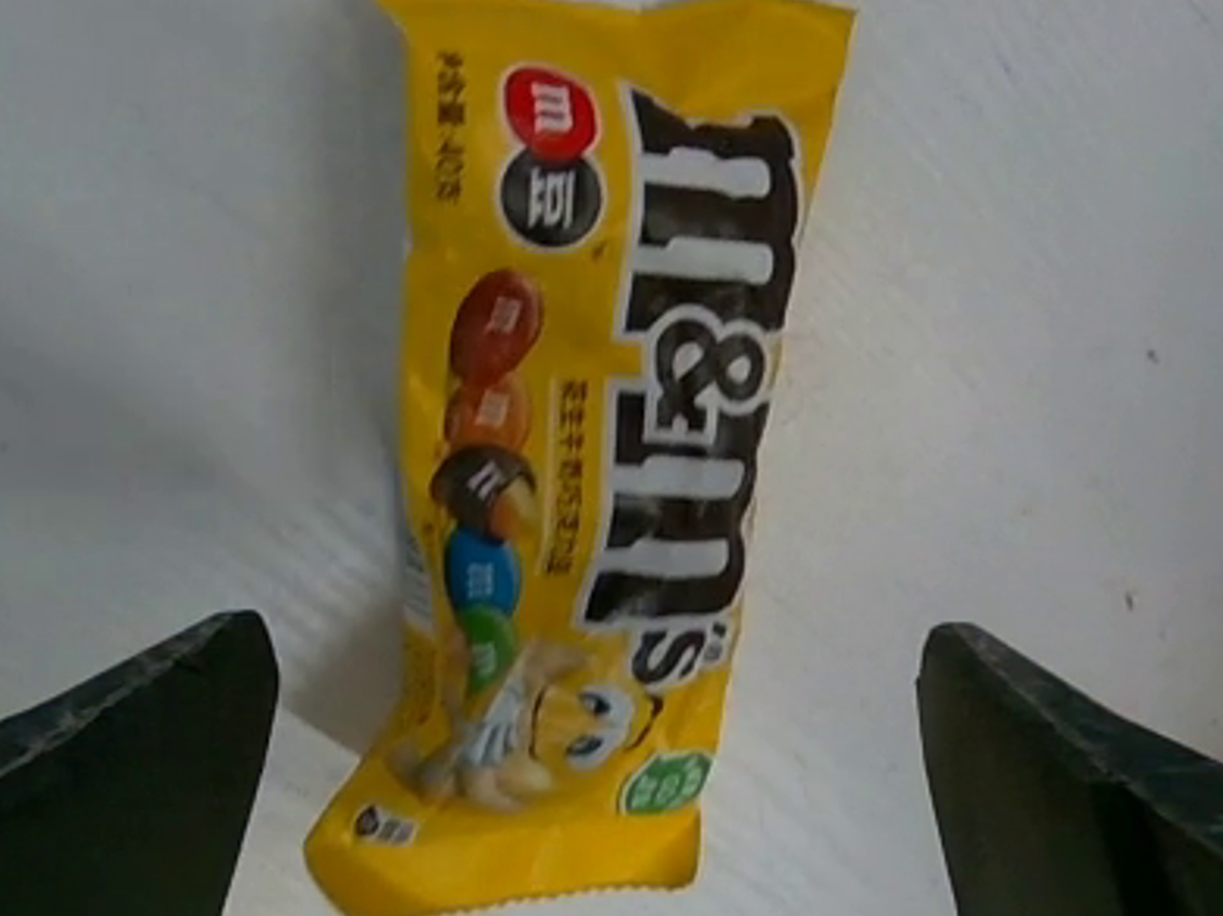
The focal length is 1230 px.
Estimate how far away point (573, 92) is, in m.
0.15
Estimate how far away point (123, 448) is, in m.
0.17
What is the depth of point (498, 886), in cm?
18.6
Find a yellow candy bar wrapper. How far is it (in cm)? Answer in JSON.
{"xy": [598, 439], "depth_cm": 16.1}
